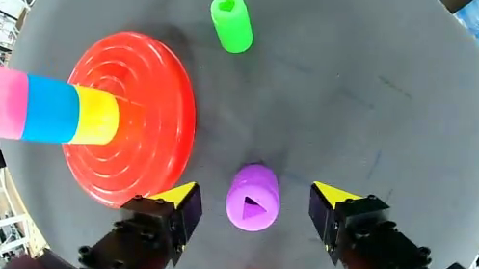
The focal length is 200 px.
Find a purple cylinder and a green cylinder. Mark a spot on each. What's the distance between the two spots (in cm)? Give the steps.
Purple cylinder: pixel (252, 197), depth ≈ 10.4 cm
Green cylinder: pixel (229, 11), depth ≈ 12.7 cm
Difference in the image plane ≈ 11.7 cm
Depth difference = 12.7 − 10.4 = 2.3 cm
Total distance = √(difference in the image plane² + depth difference²) = √(11.7² + 2.3²) = 11.9 cm
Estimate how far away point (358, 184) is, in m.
0.154
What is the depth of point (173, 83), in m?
0.146
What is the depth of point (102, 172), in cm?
13.6
